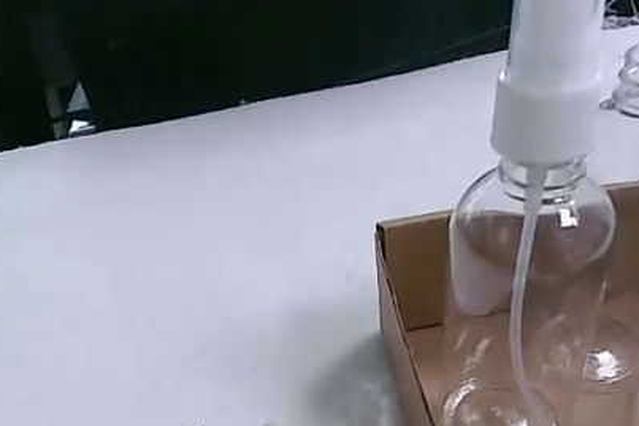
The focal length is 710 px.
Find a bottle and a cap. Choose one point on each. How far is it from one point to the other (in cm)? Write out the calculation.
Bottle: pixel (533, 225), depth ~ 21.7 cm
Cap: pixel (547, 86), depth ~ 18.1 cm
Difference across the image ~ 3.2 cm
Depth difference = 21.7 - 18.1 = 3.6 cm
Total distance = sqrt(difference across the image**2 + depth difference**2) = sqrt(3.2**2 + 3.6**2) = 4.8 cm
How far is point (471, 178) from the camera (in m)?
0.448
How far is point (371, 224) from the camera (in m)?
0.429
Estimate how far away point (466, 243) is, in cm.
23.5
